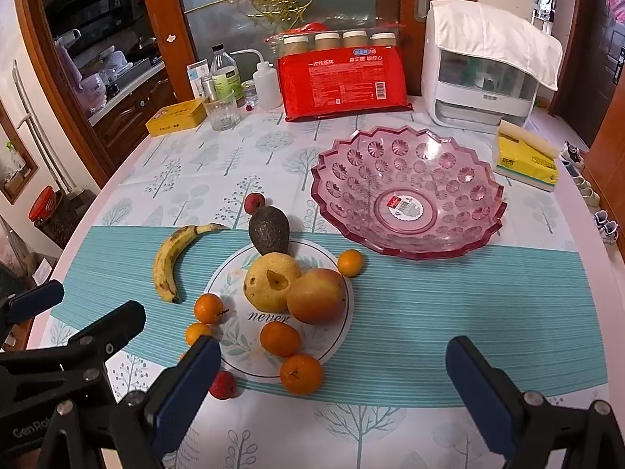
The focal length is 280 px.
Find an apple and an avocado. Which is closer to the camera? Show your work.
Apple: at (315, 298), depth ~ 28.7 cm
Avocado: at (268, 223), depth ~ 36.4 cm
Comparison: 28.7 < 36.4
Closer to the camera: apple
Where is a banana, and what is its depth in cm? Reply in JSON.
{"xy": [168, 252], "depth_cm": 37.7}
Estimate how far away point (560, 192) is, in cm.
43.8
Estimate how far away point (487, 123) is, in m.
0.541
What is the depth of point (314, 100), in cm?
55.7
